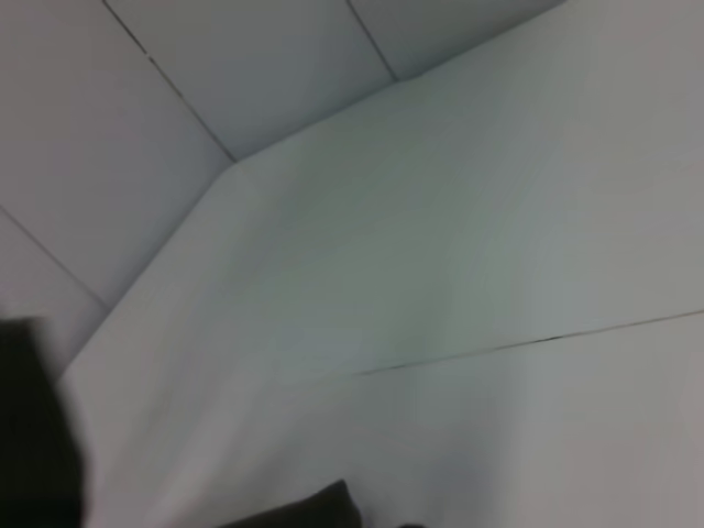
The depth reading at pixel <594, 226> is 46.3 centimeters.
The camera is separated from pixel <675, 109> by 51.1 centimeters.
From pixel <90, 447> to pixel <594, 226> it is 52.8 centimeters.
